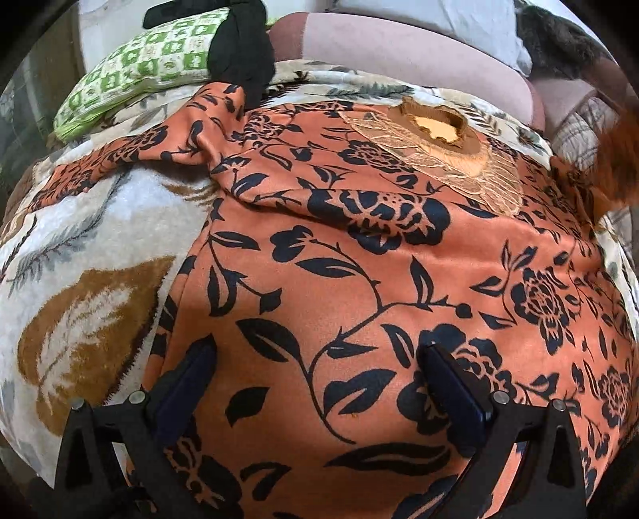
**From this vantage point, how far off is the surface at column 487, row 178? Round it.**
22 centimetres or so.

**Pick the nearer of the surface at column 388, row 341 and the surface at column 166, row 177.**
The surface at column 388, row 341, it seems.

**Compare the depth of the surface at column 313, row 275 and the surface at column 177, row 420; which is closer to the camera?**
The surface at column 177, row 420 is the nearer one.

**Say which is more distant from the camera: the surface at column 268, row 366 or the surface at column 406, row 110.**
the surface at column 406, row 110

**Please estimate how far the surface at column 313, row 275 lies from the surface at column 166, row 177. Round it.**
My estimate is 15 centimetres.

